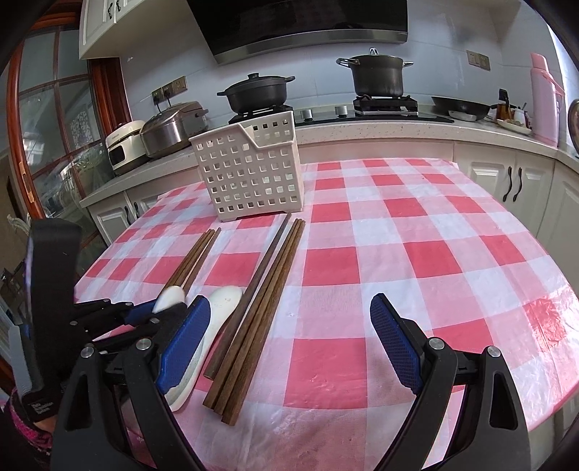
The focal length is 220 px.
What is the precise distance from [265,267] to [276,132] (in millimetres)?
230

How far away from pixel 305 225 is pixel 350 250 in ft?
0.266

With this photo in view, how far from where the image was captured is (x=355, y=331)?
160 mm

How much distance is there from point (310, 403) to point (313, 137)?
1.710 ft

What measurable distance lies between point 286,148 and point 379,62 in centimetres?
59.4

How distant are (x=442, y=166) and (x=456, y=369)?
20.67 inches

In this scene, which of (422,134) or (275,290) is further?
(422,134)

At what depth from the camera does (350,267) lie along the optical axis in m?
0.220

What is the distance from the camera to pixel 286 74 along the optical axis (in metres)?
0.866

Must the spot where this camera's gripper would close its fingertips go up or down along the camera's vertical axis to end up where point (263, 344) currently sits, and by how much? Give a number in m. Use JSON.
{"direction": "down", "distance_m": 0.047}

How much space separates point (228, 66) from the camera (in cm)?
85.5

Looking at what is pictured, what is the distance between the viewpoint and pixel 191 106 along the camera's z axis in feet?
2.611

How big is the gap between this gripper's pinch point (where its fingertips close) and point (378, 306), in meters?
0.050

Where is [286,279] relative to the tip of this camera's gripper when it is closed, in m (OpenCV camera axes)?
(-0.006, 0.003, 0.093)

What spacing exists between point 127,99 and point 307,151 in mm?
1379

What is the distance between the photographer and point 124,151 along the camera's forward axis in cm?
79.0

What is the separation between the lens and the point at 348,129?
0.475 metres

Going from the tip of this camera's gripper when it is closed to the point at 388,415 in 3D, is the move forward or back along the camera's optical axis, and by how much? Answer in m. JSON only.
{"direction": "back", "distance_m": 0.030}

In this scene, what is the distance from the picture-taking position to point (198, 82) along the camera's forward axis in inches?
35.69

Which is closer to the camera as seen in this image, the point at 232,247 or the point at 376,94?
the point at 232,247

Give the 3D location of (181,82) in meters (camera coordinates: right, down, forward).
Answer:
(-0.605, -0.868, 0.900)

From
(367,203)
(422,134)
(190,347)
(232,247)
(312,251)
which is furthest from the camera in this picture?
(422,134)

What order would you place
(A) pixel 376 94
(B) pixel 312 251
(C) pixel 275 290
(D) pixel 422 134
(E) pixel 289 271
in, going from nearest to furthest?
(C) pixel 275 290 → (E) pixel 289 271 → (B) pixel 312 251 → (D) pixel 422 134 → (A) pixel 376 94

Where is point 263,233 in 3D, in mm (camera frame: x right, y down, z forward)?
(-38, -9, 305)

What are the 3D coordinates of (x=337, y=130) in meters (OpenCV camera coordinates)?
(0.110, -0.259, 0.480)

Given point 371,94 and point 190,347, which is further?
point 371,94

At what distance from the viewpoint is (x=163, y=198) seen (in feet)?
1.936
